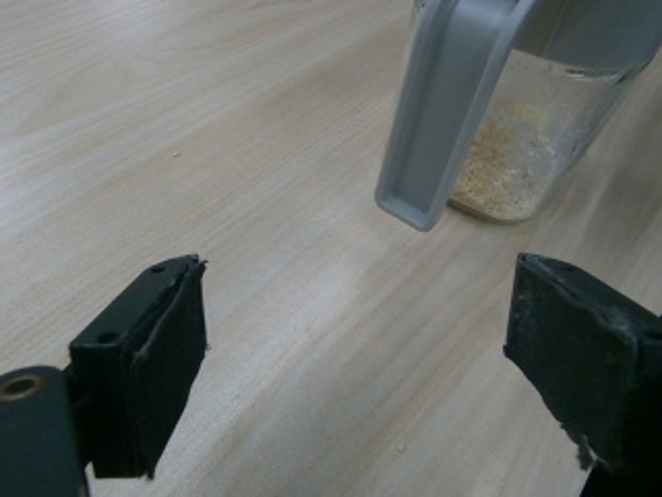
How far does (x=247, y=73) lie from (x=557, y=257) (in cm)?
17.0

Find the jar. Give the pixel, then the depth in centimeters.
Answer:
[528, 156], 15.0 centimeters

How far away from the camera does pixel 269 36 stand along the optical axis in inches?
10.03

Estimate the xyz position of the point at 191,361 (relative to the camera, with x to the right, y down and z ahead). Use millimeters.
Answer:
(-27, 22, 86)

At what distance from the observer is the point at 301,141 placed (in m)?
0.20

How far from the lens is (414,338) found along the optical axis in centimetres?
14.6

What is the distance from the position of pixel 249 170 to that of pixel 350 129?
0.05 meters

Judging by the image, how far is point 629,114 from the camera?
23.5cm

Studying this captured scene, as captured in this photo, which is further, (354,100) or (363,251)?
(354,100)

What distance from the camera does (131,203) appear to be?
0.559 feet

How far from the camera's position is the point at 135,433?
0.06 m

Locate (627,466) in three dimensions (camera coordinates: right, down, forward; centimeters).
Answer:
(4.6, 3.4, 6.9)

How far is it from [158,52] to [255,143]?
0.297ft

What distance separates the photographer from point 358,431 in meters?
0.13

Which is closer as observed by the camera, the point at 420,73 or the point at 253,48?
the point at 420,73

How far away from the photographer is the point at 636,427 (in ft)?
0.22

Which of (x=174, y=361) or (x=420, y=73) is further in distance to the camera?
(x=420, y=73)

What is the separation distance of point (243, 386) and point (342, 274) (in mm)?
51
